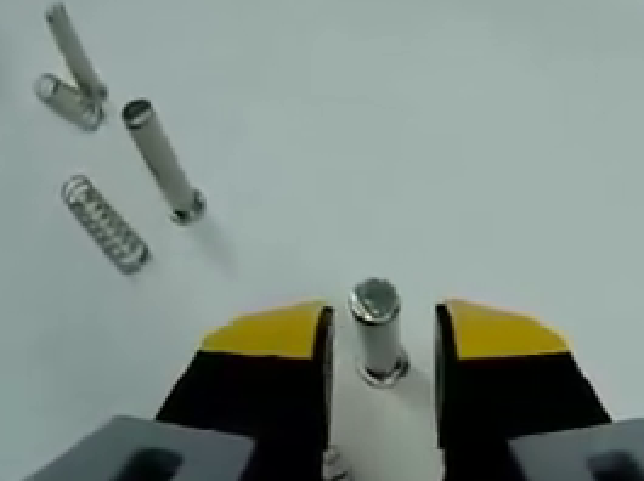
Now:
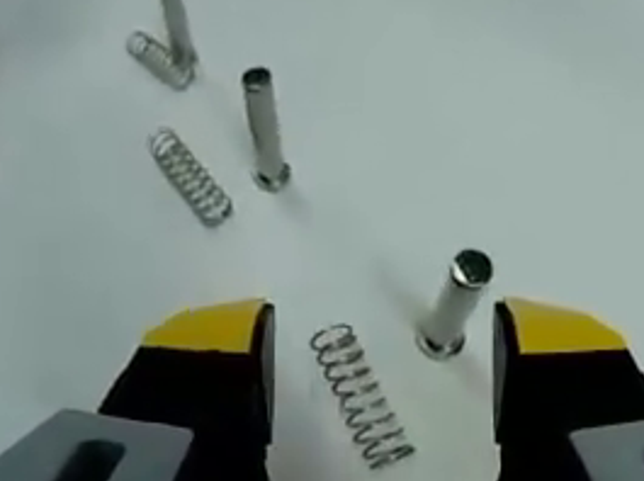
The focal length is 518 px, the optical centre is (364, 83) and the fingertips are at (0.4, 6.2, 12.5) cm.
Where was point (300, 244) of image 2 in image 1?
[223, 280]
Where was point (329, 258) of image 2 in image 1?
[254, 292]
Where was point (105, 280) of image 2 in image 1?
[40, 343]
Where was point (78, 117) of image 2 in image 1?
out of view
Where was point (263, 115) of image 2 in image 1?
[157, 148]
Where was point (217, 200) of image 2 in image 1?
[132, 245]
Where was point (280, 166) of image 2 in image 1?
[192, 197]
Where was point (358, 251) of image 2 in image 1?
[283, 280]
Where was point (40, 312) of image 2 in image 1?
out of view
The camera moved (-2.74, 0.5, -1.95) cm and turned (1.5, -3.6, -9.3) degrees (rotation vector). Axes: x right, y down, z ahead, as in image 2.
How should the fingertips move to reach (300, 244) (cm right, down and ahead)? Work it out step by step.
Same point in image 1: (223, 280)
Lens distortion: too large to triangulate
Depth by eye: about 20.1 cm
Right of the camera: about -2.6 cm
Down from the camera: about 6.5 cm
Offset = (right, down, depth) - fingertips = (-2.6, 6.5, 20.1) - (0.4, 6.2, 12.5) = (-3.0, 0.3, 7.6) cm
If I closed now, would that point be between the fingertips? no
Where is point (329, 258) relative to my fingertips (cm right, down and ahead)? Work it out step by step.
Same point in image 1: (254, 292)
Lens distortion: too large to triangulate
Depth by eye: about 19.6 cm
Right of the camera: about -1.4 cm
Down from the camera: about 6.9 cm
Offset = (right, down, depth) - fingertips = (-1.4, 6.9, 19.6) - (0.4, 6.2, 12.5) = (-1.8, 0.7, 7.1) cm
If I closed now, would that point be between the fingertips? no
